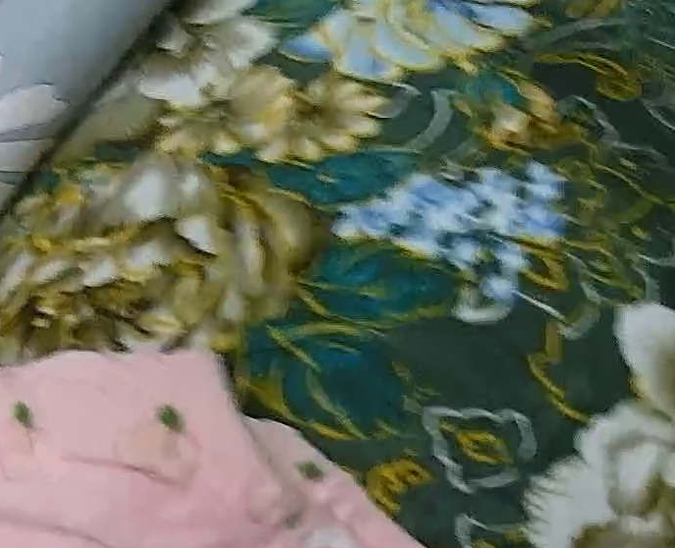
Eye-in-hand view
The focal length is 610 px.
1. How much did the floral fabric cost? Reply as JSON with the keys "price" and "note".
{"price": null, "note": "The photo doesn't show what the fabric cost."}
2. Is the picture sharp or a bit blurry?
The picture is a bit blurry, with soft edges and smeared fine detail.
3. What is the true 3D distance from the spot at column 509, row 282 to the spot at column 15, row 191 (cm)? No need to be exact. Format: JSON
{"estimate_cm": 32}
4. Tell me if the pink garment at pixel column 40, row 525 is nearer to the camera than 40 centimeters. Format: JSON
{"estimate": true}
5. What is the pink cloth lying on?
The pink cloth is lying on the dark green floral fabric.
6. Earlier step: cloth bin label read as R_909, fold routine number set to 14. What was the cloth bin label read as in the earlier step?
The cloth bin label was read as R_909.
